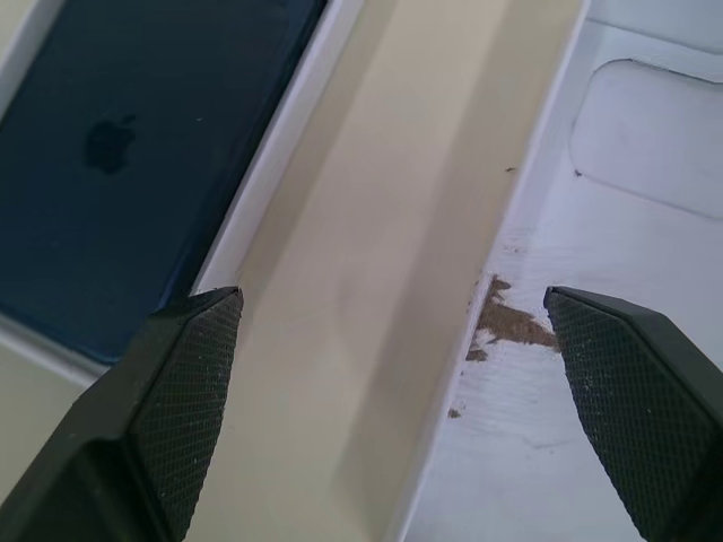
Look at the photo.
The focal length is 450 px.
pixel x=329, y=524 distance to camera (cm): 13.9
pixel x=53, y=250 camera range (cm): 12.8
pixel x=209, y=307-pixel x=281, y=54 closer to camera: pixel x=209, y=307
